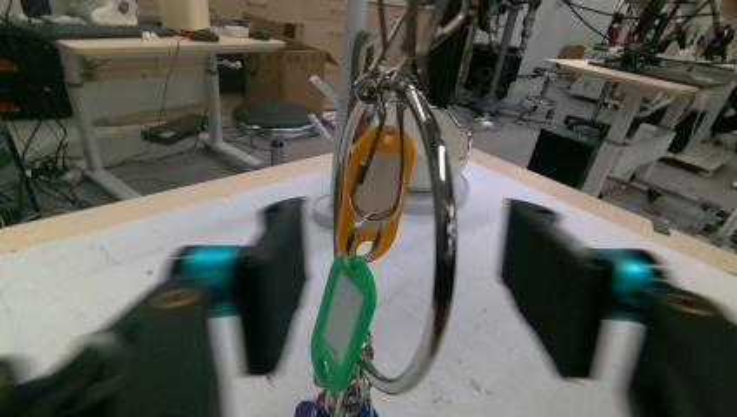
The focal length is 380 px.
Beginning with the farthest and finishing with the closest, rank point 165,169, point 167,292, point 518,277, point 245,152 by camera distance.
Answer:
point 245,152
point 165,169
point 518,277
point 167,292

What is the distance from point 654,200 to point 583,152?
0.719 m

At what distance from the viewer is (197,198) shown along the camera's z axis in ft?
1.507

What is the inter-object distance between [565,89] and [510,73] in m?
1.457

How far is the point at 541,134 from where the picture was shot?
211.3 centimetres

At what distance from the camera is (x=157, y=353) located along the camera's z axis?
5.3 centimetres

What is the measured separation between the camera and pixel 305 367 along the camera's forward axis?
268 mm

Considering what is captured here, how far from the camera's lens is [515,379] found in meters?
0.281

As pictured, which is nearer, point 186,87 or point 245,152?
point 186,87

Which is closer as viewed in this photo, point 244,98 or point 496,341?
point 496,341

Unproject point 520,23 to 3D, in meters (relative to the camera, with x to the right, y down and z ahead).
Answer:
(1.454, -1.777, 3.596)

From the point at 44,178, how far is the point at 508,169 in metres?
1.874

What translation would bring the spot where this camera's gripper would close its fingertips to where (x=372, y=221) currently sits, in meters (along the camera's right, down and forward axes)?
(-0.008, -0.003, 0.011)

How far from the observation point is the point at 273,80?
231.9 cm

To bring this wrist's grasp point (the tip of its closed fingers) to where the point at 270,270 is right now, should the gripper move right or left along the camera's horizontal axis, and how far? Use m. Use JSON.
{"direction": "left", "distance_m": 0.029}

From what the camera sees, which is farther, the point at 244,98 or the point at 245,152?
the point at 244,98

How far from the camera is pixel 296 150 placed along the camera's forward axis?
223.9 cm

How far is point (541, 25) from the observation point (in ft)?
14.458

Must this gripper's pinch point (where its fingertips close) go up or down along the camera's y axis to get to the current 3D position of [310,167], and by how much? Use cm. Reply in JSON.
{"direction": "up", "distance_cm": 7.2}

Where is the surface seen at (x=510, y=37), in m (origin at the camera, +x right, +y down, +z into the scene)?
(1.300, -1.578, 3.456)

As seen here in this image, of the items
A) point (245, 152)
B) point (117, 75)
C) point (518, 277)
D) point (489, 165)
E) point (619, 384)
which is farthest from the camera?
point (245, 152)

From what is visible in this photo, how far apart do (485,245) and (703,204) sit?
8.211ft

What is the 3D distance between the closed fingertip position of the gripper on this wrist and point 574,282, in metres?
0.052

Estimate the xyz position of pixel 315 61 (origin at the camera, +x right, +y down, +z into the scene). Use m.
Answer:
(-0.326, -0.896, 2.297)

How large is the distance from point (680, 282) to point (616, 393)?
220mm

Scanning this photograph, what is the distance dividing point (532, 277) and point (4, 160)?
5.634 feet

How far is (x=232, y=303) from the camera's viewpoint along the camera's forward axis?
73 mm
